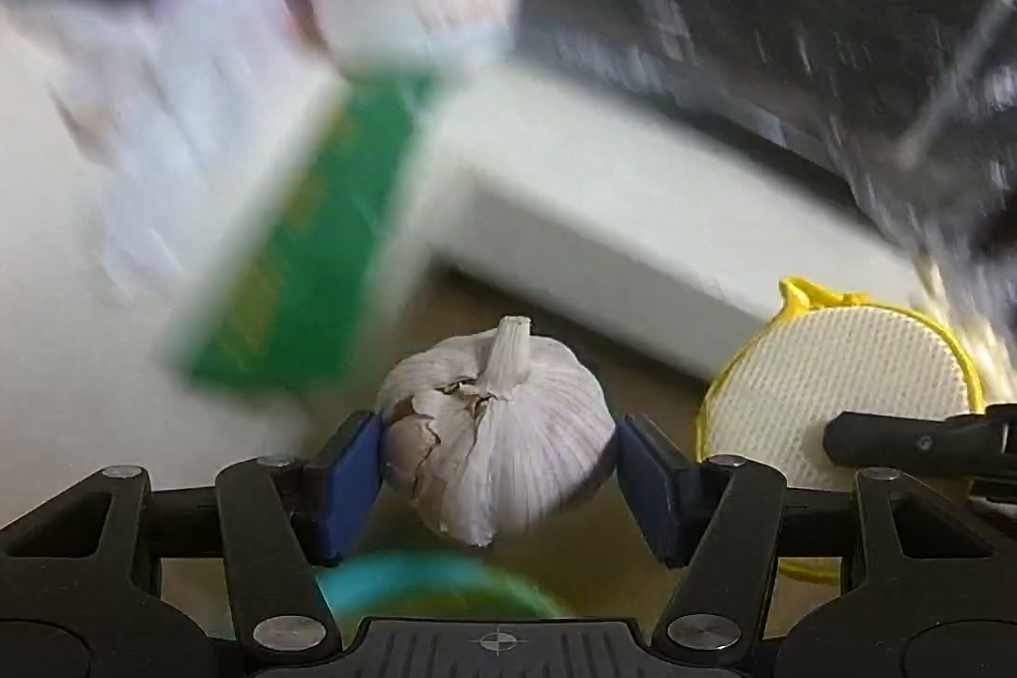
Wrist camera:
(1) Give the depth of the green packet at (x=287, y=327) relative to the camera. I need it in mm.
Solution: 208 mm.
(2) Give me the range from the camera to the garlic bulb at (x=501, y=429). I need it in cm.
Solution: 13.6 cm.
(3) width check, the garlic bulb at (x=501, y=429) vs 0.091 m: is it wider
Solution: No.
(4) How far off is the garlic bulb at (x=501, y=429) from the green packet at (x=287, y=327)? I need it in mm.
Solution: 97 mm.
